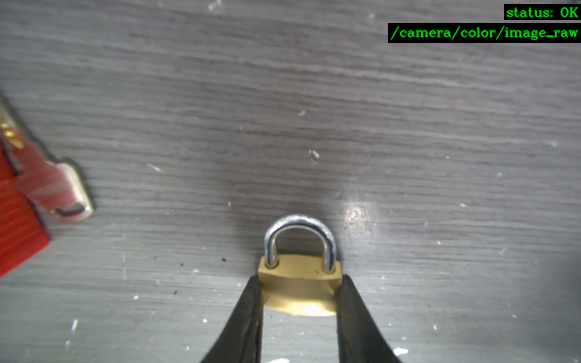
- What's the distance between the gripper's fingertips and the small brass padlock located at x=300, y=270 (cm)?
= 1.3
